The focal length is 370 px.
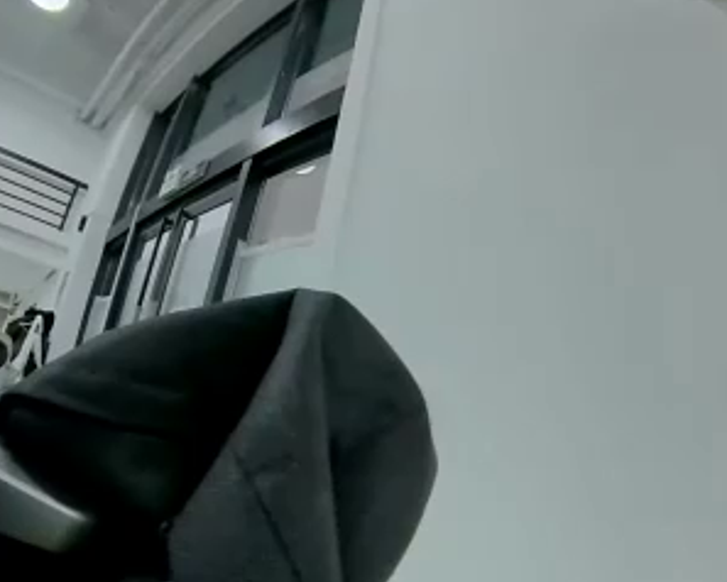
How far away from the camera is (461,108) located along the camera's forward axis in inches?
43.17

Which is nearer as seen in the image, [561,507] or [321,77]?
[561,507]

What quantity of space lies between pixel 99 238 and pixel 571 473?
427.5cm

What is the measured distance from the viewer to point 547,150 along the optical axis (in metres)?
0.907

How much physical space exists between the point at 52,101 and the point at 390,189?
5.424 meters

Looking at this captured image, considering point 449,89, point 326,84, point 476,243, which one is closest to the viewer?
point 476,243

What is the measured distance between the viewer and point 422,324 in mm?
886

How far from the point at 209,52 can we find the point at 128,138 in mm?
1350

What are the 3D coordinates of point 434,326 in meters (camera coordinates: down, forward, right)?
(0.077, 0.869, 0.161)

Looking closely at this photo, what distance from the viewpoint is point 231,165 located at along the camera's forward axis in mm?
2219

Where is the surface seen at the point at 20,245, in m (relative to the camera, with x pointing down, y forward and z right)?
(-0.859, 3.420, -4.081)

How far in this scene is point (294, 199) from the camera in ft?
6.431

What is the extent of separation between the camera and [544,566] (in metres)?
0.540

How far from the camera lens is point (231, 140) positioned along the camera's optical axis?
8.867ft

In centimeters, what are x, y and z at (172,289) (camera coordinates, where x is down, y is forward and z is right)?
(-5.7, 228.7, -125.4)

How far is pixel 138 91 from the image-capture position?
3.899m

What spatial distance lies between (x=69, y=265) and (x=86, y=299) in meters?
0.495

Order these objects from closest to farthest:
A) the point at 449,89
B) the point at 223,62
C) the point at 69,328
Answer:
the point at 449,89 < the point at 69,328 < the point at 223,62

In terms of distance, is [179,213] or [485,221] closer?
[485,221]

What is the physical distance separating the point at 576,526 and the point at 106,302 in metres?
3.661

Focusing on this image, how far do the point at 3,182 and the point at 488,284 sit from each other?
17.388 feet

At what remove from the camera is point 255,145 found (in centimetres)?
214.5

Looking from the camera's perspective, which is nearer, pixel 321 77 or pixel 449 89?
pixel 449 89
